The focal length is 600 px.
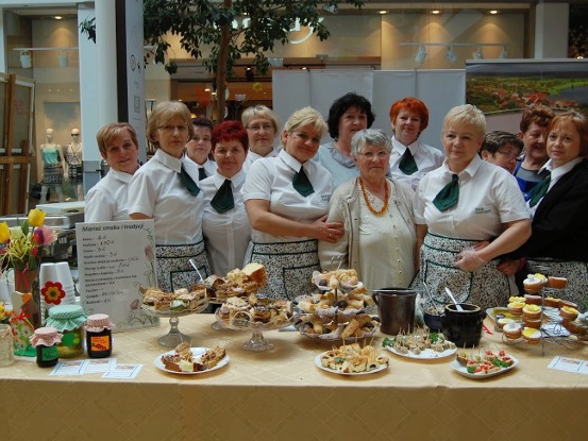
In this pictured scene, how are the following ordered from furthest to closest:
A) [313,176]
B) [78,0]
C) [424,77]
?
[78,0] → [424,77] → [313,176]

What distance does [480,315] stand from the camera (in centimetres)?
207

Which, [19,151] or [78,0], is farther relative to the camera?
[78,0]

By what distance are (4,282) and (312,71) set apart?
4.44 meters

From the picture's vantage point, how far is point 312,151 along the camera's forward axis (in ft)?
9.27

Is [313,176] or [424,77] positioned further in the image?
[424,77]

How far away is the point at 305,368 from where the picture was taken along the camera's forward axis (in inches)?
74.7

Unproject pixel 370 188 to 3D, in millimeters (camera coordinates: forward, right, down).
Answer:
(2740, 351, -146)

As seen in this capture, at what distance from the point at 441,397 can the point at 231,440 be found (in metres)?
0.64

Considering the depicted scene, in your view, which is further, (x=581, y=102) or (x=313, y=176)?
(x=581, y=102)

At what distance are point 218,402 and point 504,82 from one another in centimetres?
598

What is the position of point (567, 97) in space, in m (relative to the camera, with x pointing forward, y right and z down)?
(6.83, 3.11, -1.41)

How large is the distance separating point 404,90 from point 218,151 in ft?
13.5

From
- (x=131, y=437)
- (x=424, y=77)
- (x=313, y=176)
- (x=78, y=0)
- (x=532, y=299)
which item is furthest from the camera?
(x=78, y=0)

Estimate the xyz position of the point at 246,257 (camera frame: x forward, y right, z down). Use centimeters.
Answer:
(295, -24, 18)

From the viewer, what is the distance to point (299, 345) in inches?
83.4

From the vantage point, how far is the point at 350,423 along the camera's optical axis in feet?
5.75

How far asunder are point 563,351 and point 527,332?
126 millimetres

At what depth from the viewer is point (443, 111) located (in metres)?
6.78

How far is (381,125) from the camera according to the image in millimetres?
6843

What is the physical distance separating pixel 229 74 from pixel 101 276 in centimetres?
484

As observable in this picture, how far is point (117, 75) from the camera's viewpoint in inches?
180

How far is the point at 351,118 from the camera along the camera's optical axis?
10.7ft
